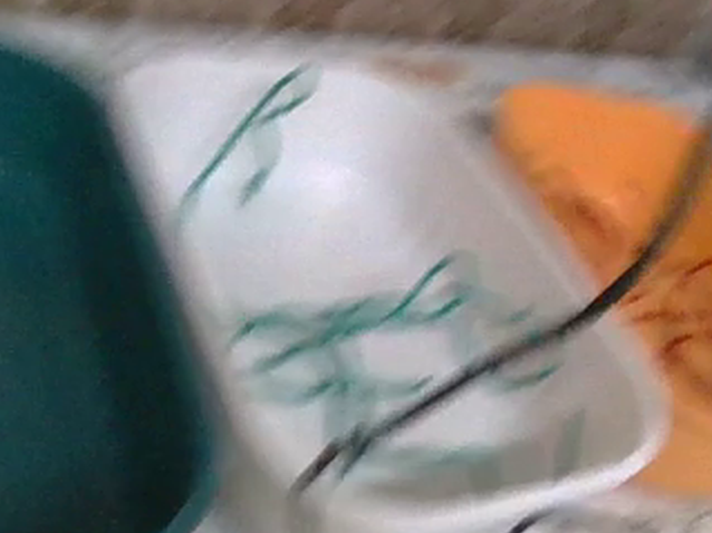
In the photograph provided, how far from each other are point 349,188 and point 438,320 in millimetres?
92

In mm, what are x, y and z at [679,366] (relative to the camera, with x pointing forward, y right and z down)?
(436, 166, 52)

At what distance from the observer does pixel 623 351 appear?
0.332 metres

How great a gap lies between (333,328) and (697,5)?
0.564 m

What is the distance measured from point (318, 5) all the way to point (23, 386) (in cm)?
36.8

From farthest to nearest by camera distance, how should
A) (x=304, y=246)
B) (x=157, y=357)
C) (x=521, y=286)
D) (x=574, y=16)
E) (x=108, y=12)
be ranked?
1. (x=574, y=16)
2. (x=108, y=12)
3. (x=304, y=246)
4. (x=521, y=286)
5. (x=157, y=357)

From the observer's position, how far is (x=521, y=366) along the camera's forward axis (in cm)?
37.9

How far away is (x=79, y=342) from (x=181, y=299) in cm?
7.3

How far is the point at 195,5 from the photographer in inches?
21.62

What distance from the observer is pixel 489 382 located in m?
0.385

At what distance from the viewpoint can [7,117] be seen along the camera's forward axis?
364mm

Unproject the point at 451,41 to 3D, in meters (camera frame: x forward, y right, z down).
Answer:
(0.667, 0.074, -0.171)

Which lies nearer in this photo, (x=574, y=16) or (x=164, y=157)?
(x=164, y=157)

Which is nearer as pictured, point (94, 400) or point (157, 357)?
point (157, 357)

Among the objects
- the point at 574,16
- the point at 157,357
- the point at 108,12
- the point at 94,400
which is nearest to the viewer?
the point at 157,357

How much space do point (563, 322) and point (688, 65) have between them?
548 mm

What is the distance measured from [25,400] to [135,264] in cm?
6.1

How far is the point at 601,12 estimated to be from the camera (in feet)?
2.365

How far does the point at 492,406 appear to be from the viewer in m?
0.374

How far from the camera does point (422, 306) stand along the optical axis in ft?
1.344

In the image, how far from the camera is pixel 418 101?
43.1 centimetres

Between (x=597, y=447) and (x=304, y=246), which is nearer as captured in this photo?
(x=597, y=447)

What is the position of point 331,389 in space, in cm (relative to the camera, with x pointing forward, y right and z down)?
(35.4, -1.0, 5.0)
